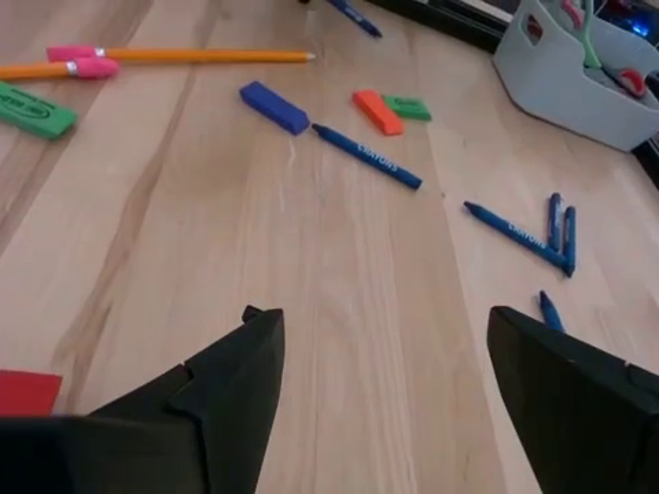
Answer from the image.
[request] Depth check: which is nearer the camera, the point at column 143, row 298 or the point at column 485, row 146?
[reply] point at column 143, row 298
[request] Based on this photo, what's the distance between the point at column 143, row 298 and the point at column 120, row 265 in m? Number only.
[reply] 0.020
[request] What's the 3D distance the point at column 563, row 437 to the point at column 532, row 387 in m? Number only.
[reply] 0.011
[request] How far from the camera would you say the point at column 563, row 437 is in m? Number only.
[reply] 0.074
[request] I need to know if the point at column 72, row 100 is closer than 0.34 metres to the camera.
[reply] Yes
[request] At what distance from the camera does the point at column 424, row 452 appear in m? Number only.
[reply] 0.199
[request] Depth to the point at column 120, row 265, please. Use m. Number only.
[reply] 0.203
[request] What depth does the camera see the point at column 532, row 387 at in m? Number only.
[reply] 0.084
